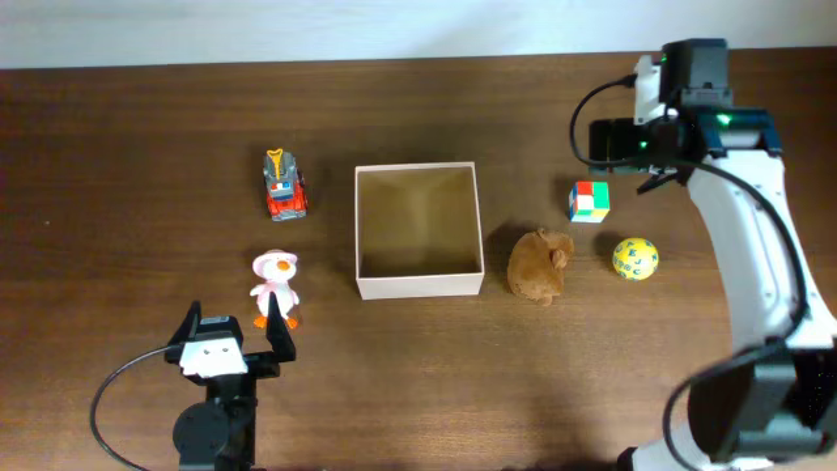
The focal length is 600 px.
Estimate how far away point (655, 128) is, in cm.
65.3
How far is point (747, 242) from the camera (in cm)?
47.6
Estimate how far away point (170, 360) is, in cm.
71.0
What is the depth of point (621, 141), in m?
0.713
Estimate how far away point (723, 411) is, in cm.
46.1
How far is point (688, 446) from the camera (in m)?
0.564
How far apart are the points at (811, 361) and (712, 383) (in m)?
0.074
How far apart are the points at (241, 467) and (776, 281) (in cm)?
56.8
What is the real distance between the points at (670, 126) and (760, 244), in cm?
14.7
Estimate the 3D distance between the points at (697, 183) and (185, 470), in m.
0.552
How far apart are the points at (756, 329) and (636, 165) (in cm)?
31.3
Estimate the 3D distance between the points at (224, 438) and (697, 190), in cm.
50.8
